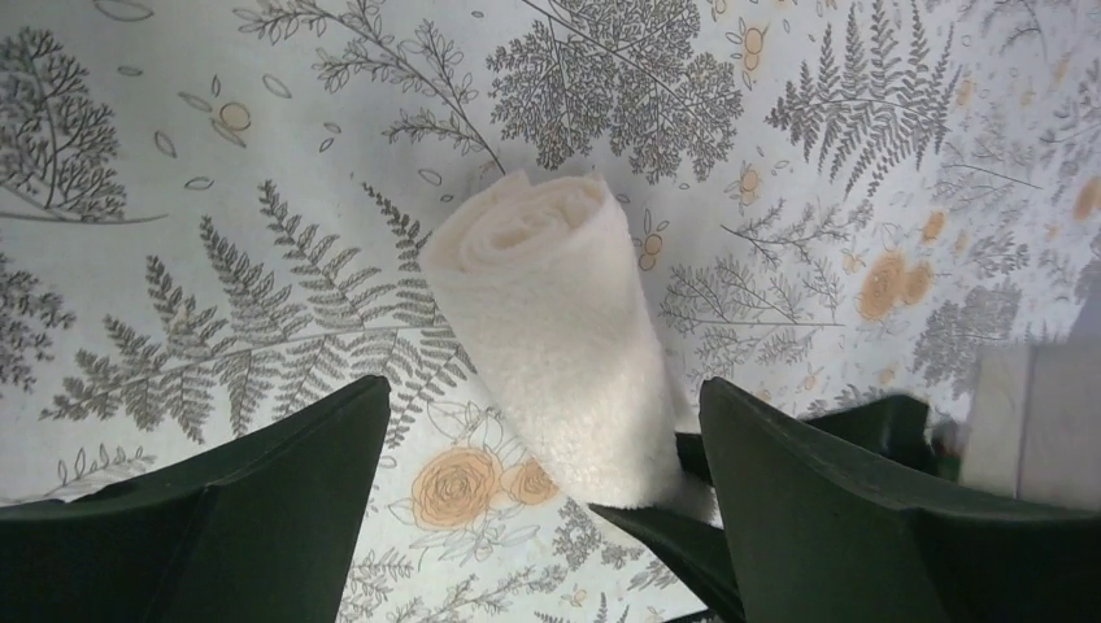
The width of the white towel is two inches.
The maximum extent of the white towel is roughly five inches.
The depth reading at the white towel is six inches.
